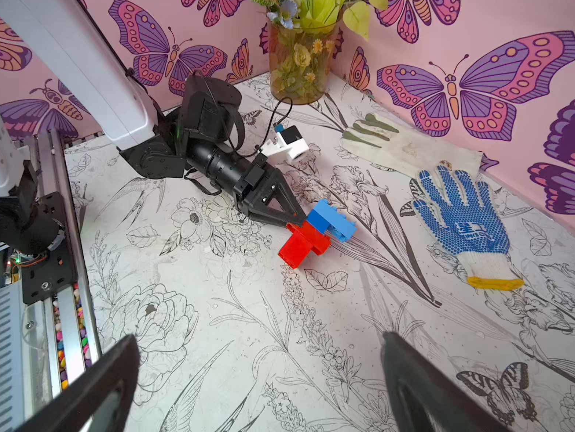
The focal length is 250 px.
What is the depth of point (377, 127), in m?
0.56
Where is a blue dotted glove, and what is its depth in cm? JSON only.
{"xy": [471, 235], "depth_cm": 40.8}
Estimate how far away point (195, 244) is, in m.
0.42
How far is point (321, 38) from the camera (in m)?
0.53
